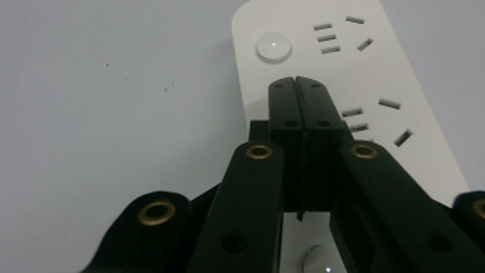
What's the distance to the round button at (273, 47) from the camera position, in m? approx. 0.127 meters
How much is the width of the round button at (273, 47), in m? approx. 0.015 meters
